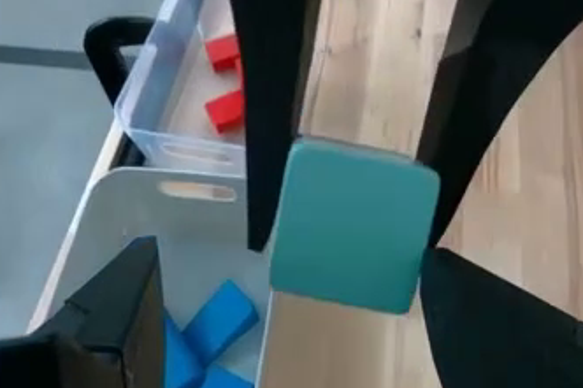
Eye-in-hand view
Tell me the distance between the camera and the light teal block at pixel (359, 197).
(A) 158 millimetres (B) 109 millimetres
B
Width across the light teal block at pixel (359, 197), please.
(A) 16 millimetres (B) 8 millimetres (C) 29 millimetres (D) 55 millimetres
C
